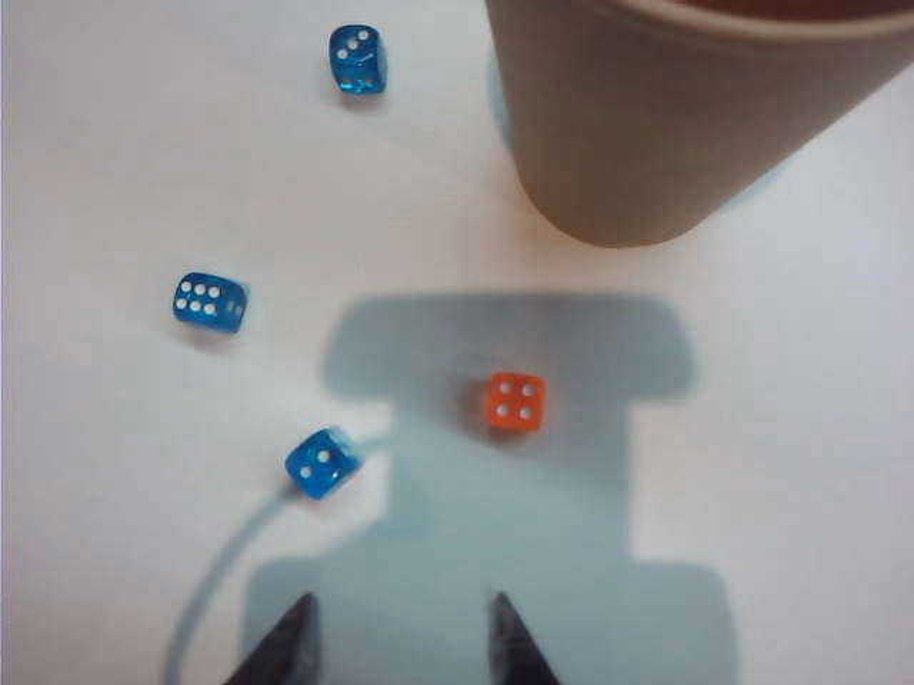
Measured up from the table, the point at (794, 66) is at 86 mm.
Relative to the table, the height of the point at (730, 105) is 75 mm.
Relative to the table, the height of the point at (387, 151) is 0 mm.
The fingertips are 48 mm off the table.
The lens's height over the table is 148 mm.
